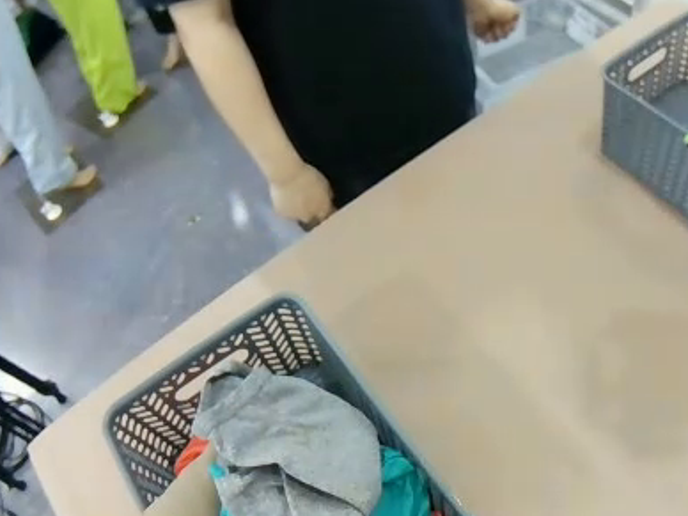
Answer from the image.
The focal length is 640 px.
lens-to-spot at <456, 178> distance (centimetres)	79.2
lens-to-grey cloth garment at pixel <297, 461> distance (centimetres)	44.9
lens-to-spot at <211, 71> distance (centimetres)	75.4
lens-to-spot at <587, 176> distance (centimetres)	75.8
lens-to-spot at <128, 151> distance (centimetres)	231.1
lens-to-spot at <107, 513> distance (centimetres)	63.5
